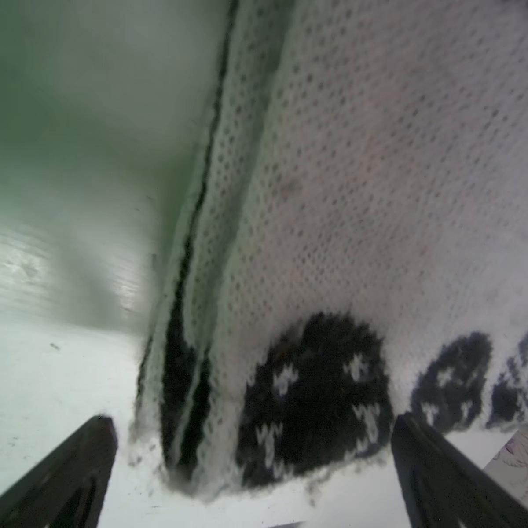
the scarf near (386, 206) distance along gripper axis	24 millimetres.
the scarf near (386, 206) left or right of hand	Right.
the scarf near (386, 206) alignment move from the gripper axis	Right: 39 millimetres / up: 62 millimetres.
